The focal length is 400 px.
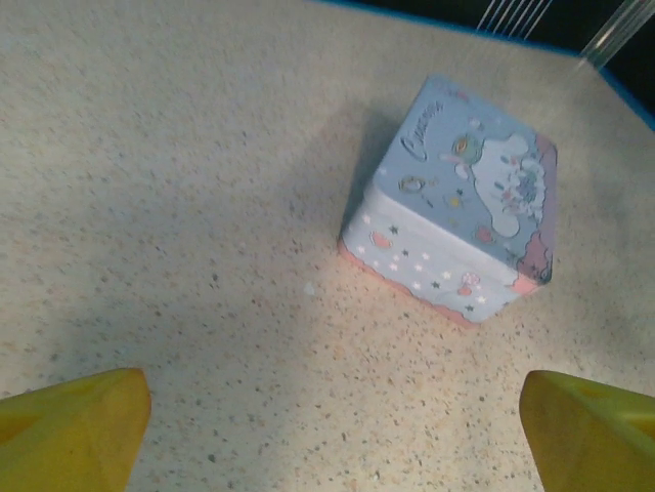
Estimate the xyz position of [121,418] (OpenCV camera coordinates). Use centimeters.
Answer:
(-4.3, 3.6, 8.3)

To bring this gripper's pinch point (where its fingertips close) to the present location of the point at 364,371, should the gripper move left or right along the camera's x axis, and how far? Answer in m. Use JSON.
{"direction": "right", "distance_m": 0.023}

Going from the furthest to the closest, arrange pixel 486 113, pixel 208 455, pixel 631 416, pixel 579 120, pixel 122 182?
pixel 579 120, pixel 486 113, pixel 122 182, pixel 208 455, pixel 631 416

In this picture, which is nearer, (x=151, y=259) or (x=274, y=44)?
(x=151, y=259)

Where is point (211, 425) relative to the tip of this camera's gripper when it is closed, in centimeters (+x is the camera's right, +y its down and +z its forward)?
(-6.3, 6.2, 11.7)

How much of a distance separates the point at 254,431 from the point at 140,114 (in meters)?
0.255

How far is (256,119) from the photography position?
0.356 m

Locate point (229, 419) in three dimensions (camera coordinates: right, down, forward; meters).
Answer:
(-0.053, 0.094, 0.215)

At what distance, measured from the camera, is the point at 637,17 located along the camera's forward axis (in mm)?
698

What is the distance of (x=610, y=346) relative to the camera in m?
0.335

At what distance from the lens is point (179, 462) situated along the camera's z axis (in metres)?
0.197

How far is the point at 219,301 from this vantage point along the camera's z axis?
25.1 centimetres

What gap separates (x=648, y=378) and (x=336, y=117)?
1.171ft

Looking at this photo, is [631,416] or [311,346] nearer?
[631,416]

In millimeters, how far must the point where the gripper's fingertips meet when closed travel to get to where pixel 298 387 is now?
152

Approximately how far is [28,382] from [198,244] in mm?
117

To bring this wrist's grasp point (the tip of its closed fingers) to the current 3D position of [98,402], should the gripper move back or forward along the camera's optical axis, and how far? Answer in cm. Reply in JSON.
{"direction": "back", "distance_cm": 1.8}

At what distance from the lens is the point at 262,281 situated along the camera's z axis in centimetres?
26.8

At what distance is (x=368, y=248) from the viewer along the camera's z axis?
280 millimetres

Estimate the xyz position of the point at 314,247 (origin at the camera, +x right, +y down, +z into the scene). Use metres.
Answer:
(-0.009, 0.002, 0.297)

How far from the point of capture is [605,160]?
52.5 cm

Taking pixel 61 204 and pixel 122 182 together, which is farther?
pixel 122 182

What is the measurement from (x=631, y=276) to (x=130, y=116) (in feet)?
1.613

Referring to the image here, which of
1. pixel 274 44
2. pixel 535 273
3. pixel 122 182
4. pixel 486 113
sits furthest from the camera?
pixel 274 44

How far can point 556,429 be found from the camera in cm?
8.0

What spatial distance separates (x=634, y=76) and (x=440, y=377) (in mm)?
778

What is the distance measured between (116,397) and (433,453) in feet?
0.697
